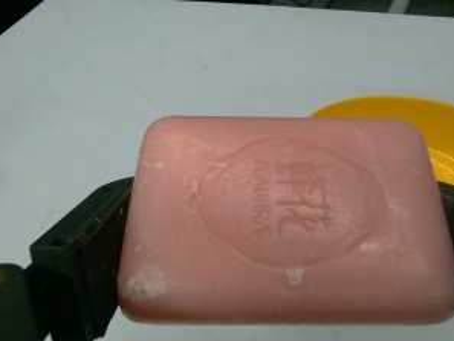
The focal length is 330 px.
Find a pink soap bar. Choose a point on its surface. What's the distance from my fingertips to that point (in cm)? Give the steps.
Where the fingertips would meet: at (276, 208), depth: about 11.2 cm
Pink soap bar: at (288, 231), depth: about 7.4 cm
Forward = object depth - fingertip depth = 7.4 - 11.2 = -3.8 cm
Right of the fingertips: about 0.0 cm
Down from the fingertips: about 0.2 cm
Distance = sqrt(forward^2 + right^2 + down^2) = sqrt((-3.8)^2 + 0.0^2 + 0.2^2) = 3.8 cm
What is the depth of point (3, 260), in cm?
27.4
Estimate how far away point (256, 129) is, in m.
0.09
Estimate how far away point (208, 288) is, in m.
0.07
